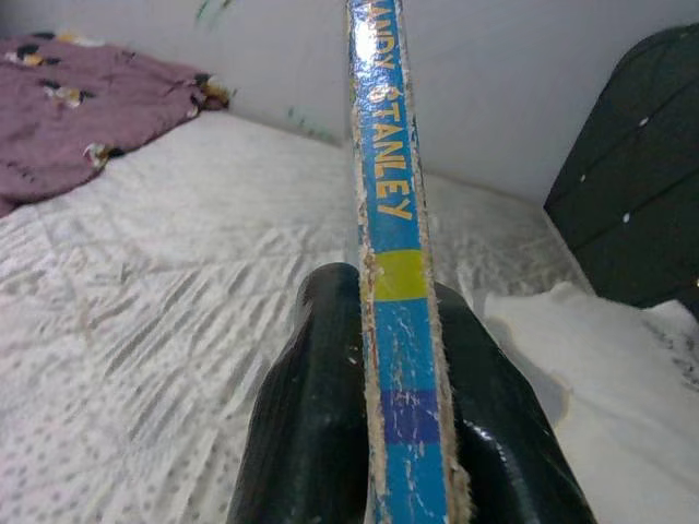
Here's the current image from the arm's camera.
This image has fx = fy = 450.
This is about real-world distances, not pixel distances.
How far is the spot at <386, 231> away from the spot at <107, 269>?

700 mm

How far from the camera would you say the spot at <107, 269> is?

661 mm

Measure the spot at <180, 332> to the spot at <166, 228>, straight line.

265 mm

is the camera less than 300 mm away from the spot at <166, 228>

no

